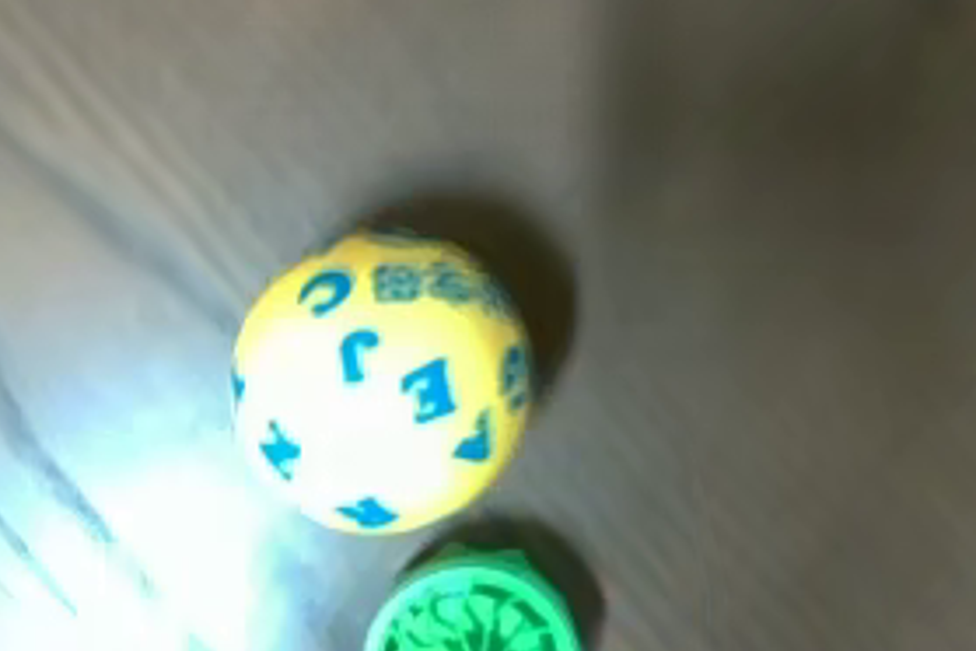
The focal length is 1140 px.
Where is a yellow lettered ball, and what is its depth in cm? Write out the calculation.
Position in the image: (379, 348)
Edge pixels: (383, 232), (383, 530)
Size in pixels = 530 - 232 = 298 px
True size ~ 6.3 cm
Distance = focal length * true size / size in pixels = 1140 * 6.3 / 298 = 24.1 cm
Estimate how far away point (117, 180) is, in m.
0.286
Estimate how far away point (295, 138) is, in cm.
28.5
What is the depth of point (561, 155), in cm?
28.5
